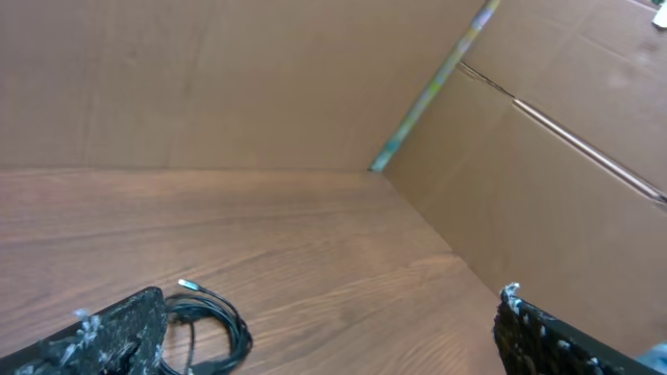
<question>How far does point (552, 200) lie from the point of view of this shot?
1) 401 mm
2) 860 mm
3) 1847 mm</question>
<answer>2</answer>
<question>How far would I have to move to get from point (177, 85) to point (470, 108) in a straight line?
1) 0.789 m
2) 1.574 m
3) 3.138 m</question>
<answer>1</answer>
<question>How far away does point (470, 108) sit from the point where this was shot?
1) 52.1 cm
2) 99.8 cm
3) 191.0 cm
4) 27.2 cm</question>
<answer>2</answer>
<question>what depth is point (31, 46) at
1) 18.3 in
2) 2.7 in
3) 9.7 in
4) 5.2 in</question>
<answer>1</answer>
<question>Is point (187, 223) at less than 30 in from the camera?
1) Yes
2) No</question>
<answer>1</answer>
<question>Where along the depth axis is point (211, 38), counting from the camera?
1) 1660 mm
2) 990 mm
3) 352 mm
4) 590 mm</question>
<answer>4</answer>
